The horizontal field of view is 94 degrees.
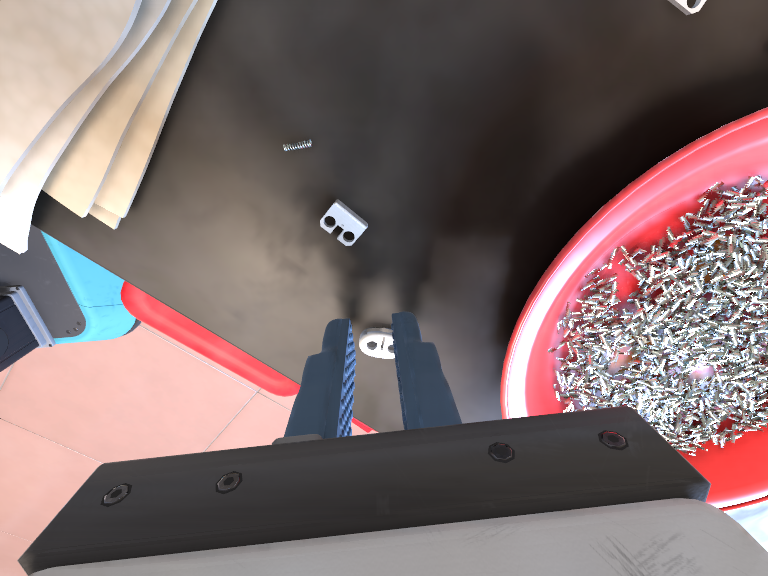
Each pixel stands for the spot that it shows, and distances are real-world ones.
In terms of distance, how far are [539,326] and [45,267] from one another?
82.6 centimetres

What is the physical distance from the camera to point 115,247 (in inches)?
6.24

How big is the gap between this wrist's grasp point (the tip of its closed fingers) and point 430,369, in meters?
0.052

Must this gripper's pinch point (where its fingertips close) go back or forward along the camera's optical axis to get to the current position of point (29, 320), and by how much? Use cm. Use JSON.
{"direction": "forward", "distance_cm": 50.1}

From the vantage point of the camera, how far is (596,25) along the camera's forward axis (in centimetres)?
12.8

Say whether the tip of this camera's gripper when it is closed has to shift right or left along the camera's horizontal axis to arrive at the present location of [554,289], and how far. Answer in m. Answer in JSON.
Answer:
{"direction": "right", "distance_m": 0.071}

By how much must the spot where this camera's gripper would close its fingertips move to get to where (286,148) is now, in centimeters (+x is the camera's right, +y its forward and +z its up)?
(-3.4, -2.0, 7.7)

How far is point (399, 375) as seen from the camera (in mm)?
119

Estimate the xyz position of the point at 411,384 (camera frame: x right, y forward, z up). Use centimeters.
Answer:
(0.8, 10.9, -2.9)

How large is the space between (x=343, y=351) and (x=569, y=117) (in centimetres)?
12.6

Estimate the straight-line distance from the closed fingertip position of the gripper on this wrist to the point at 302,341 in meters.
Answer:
0.042

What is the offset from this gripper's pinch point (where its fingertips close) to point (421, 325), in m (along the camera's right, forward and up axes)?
(0.024, 0.017, 0.002)

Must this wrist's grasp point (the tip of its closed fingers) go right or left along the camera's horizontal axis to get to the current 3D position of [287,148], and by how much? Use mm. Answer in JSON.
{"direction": "left", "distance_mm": 33}

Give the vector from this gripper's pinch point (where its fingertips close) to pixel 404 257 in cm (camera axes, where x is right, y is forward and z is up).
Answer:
(1.4, 0.1, 3.5)

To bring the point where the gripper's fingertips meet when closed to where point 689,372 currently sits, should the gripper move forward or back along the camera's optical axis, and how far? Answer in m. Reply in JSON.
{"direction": "forward", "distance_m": 0.022}

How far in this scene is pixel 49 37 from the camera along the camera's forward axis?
108mm

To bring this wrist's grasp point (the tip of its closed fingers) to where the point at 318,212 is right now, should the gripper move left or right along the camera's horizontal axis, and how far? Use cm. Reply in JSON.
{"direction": "left", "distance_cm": 2.3}
